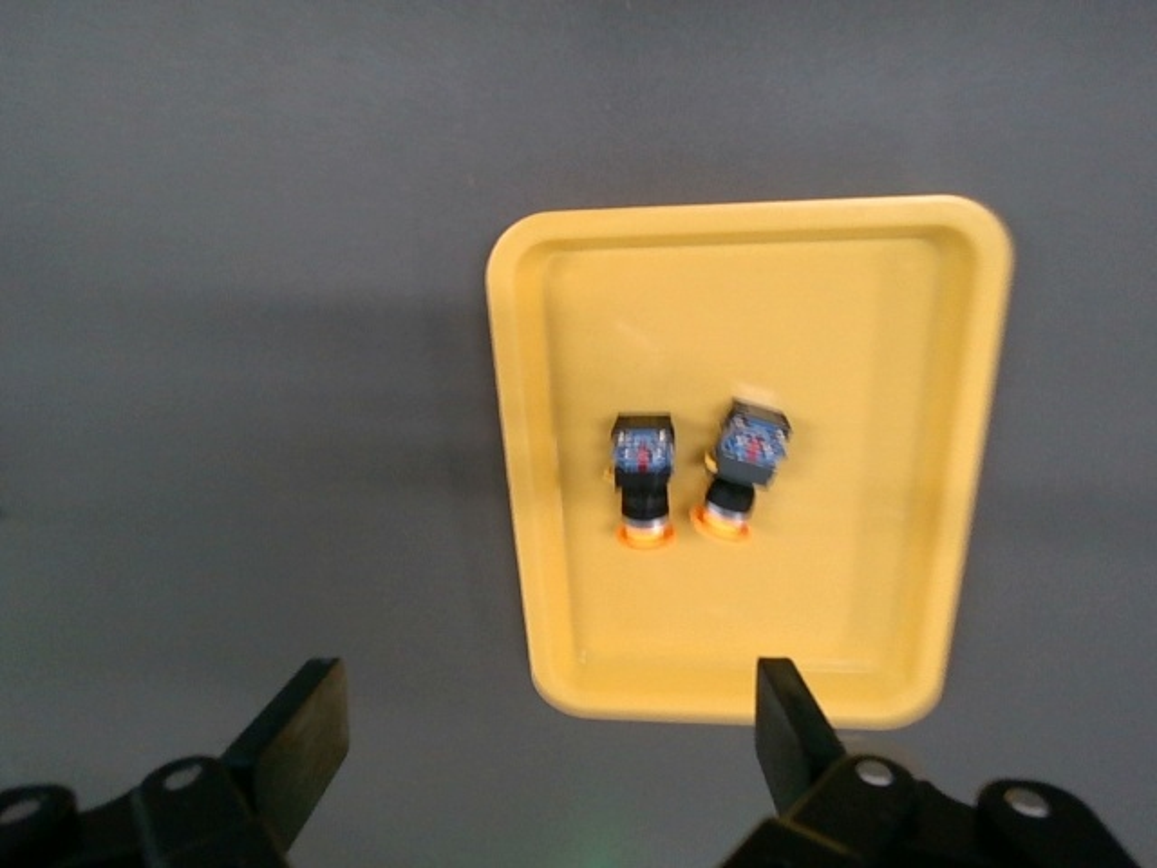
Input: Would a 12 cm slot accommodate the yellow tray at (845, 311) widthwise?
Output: no
